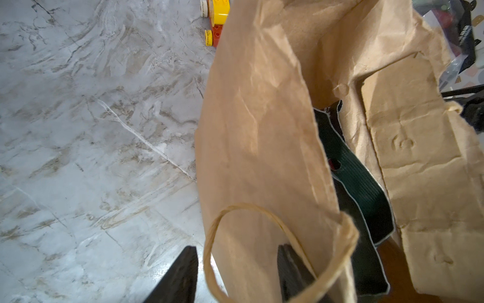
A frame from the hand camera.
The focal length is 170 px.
Relative to the yellow-and-red toy at [217, 13], is the twisted paper handle at [348, 246] farther from or closer to the camera?
A) farther
B) closer
B
Image question: is the yellow-and-red toy at [217, 13] up or down from the twisted paper handle at [348, 246]?
A) down
B) up
B
In this image, should the gripper shift left or right to narrow the gap between itself and the yellow-and-red toy at [217, 13]?
A) left
B) right
A
To reach the yellow-and-red toy at [217, 13], does the twisted paper handle at [348, 246] need to go left or right, judging by the image?
A) left
B) right
A
